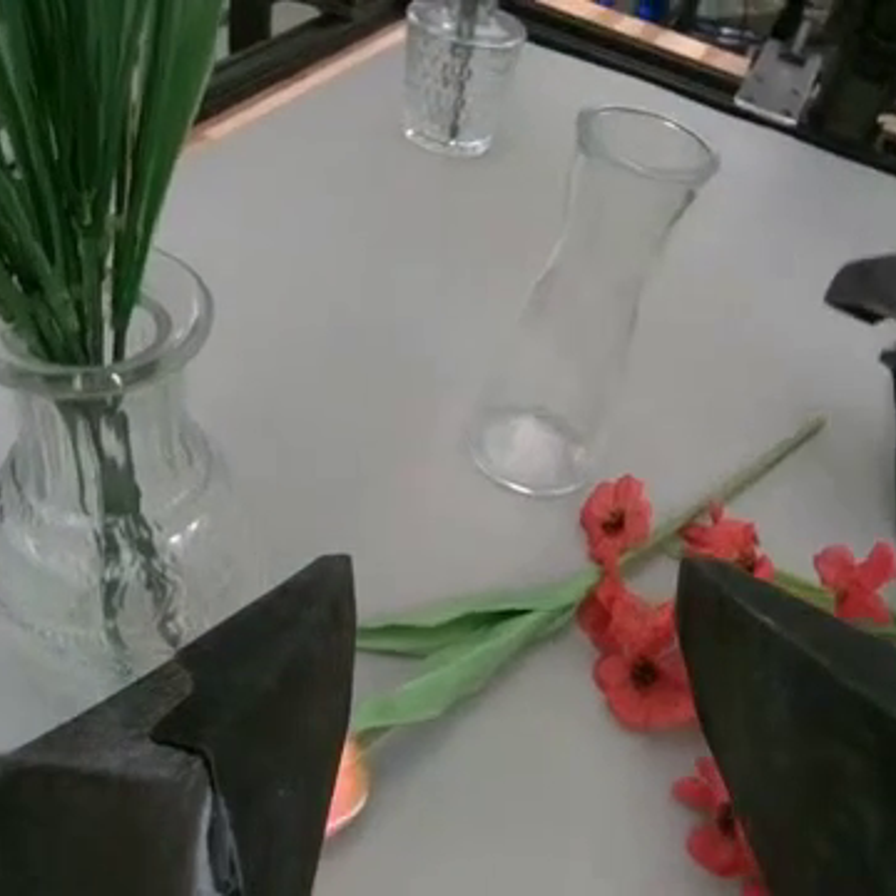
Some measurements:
* **fingertip advance needed to reach the leaf at (404, 708):** 0.11 meters
* **sideways move to the leaf at (404, 708):** 0.02 meters left
